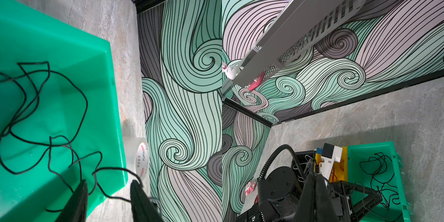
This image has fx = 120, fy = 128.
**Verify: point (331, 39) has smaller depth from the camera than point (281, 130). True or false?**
true

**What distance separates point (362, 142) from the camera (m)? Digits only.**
0.455

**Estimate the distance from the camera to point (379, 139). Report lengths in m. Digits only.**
0.428

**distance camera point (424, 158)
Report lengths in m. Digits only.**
0.350

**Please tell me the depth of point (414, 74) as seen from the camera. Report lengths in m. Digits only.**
0.478

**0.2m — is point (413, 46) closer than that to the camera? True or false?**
false

